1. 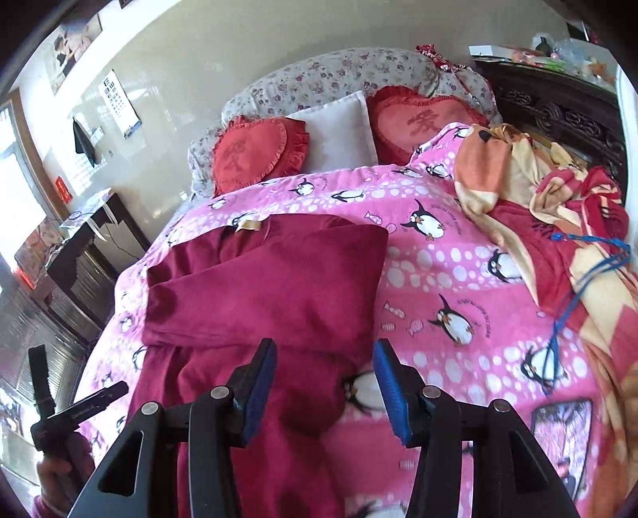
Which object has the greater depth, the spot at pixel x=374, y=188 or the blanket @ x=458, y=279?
the spot at pixel x=374, y=188

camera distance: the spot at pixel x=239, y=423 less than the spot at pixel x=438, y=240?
yes

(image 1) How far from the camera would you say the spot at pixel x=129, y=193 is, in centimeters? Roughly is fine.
132 centimeters

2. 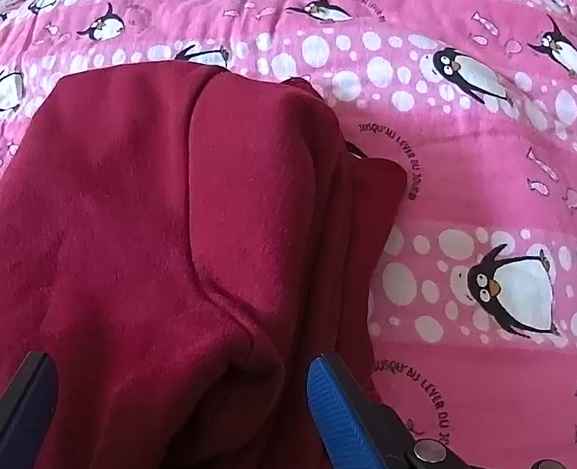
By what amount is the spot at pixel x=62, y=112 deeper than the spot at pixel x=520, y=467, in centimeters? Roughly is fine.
8 centimeters

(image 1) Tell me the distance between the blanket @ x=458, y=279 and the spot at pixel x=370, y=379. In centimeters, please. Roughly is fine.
16 centimeters

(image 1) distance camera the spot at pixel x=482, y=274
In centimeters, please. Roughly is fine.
25 centimeters

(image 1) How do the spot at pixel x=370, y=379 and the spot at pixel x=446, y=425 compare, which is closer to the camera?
the spot at pixel x=446, y=425

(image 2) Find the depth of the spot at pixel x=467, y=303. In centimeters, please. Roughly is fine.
21 centimeters

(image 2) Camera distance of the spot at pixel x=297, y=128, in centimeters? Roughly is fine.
18 centimeters

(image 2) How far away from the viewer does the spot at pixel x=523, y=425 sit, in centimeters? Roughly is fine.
17 centimeters

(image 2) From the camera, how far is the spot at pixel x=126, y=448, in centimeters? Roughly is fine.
11 centimeters

